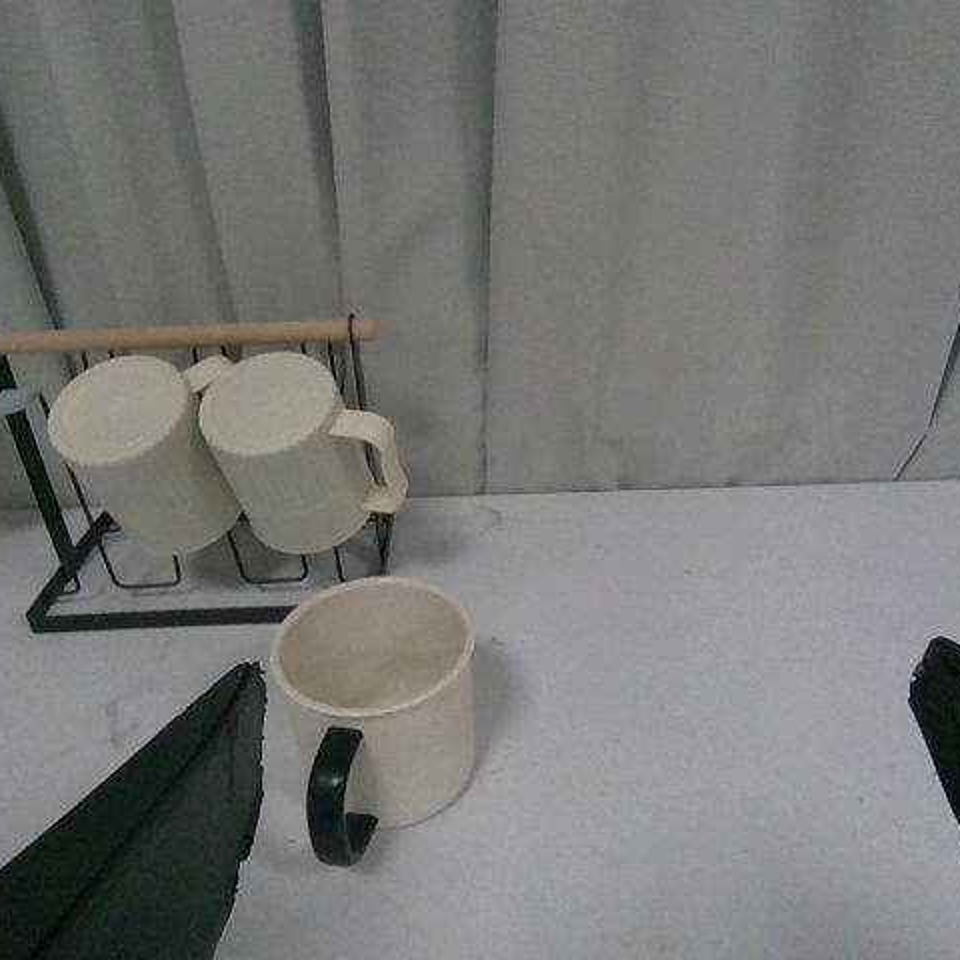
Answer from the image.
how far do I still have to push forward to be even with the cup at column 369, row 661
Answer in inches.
9.8in
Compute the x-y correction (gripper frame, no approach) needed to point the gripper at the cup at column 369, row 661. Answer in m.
left by 0.075m / down by 0.225m
